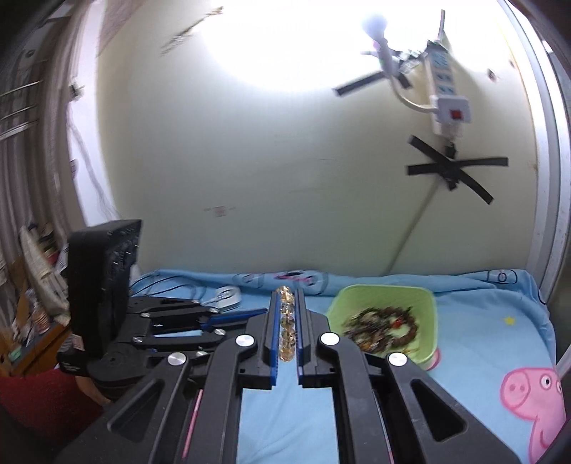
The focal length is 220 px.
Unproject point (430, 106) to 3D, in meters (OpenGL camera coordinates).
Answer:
(0.211, 0.201, -0.223)

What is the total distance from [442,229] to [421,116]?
215mm

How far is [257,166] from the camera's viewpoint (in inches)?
16.92

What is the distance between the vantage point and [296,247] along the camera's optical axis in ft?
1.564

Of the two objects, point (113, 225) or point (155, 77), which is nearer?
point (113, 225)

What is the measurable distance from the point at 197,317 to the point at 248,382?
0.126 m

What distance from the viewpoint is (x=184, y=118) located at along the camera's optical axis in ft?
1.425

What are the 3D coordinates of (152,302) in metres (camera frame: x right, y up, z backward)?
(-0.125, -0.055, -0.173)

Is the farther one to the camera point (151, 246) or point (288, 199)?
point (151, 246)

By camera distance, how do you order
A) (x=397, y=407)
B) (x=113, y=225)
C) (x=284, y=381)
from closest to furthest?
(x=397, y=407)
(x=113, y=225)
(x=284, y=381)

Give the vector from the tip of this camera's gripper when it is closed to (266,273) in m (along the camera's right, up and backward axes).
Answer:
(-0.048, -0.035, -0.384)

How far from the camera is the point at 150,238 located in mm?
668

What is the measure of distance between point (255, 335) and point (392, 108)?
397 millimetres

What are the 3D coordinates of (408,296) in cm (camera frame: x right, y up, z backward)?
(21.7, -9.5, -34.3)

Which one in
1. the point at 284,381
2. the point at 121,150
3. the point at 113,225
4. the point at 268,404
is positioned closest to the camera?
the point at 113,225

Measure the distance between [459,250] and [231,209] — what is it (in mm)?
508

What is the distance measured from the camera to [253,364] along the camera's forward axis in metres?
0.069

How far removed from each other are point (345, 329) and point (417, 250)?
0.209m

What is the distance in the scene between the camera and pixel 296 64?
314 mm

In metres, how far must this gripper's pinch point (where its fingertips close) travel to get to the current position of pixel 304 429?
0.210

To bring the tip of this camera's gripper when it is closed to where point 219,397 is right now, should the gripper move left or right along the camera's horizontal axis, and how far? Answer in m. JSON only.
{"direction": "left", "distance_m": 0.020}

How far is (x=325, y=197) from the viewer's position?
1.342 feet

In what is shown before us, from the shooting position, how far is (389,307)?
1.180 ft

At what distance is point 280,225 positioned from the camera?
1.538 feet

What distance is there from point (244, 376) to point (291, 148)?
0.398 m

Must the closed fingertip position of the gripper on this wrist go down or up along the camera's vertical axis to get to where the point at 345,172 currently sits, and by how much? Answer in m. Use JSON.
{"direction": "up", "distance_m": 0.165}
